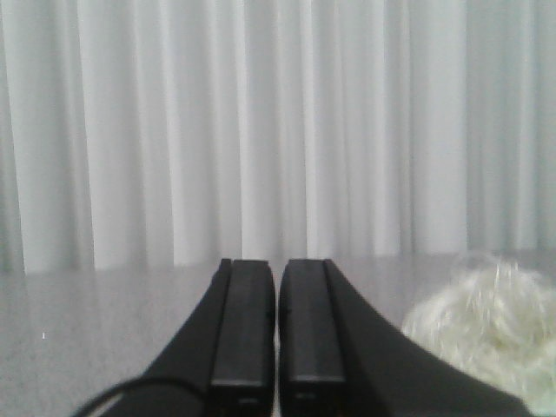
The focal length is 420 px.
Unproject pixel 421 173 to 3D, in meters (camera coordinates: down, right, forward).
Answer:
(-0.030, 0.274, 0.818)

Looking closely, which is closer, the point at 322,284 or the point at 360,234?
the point at 322,284

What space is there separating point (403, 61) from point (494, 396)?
0.797 meters

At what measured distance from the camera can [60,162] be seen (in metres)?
0.820

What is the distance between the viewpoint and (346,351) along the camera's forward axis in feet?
0.258

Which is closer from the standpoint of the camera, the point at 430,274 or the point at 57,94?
the point at 430,274

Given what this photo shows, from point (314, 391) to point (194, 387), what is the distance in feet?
0.073

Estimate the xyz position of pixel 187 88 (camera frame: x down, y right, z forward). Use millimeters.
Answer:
(-188, -170, 793)

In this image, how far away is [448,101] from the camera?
0.784 m

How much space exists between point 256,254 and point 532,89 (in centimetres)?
58.9

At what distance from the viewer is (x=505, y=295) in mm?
361

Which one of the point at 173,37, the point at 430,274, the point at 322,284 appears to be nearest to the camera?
the point at 322,284

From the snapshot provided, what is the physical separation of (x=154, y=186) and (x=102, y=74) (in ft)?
0.737

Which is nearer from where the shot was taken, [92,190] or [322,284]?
[322,284]

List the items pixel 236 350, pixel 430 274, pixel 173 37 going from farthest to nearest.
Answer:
pixel 173 37 → pixel 430 274 → pixel 236 350

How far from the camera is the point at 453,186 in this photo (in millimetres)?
799

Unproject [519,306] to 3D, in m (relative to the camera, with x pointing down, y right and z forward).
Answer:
(0.097, 0.201, 0.357)

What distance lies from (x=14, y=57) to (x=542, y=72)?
95.6 centimetres

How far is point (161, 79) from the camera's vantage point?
0.792 meters

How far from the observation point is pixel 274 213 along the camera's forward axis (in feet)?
2.719

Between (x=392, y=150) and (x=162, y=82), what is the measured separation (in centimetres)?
44.4

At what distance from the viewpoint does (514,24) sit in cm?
77.4

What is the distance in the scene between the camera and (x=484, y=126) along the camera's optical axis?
0.807 metres
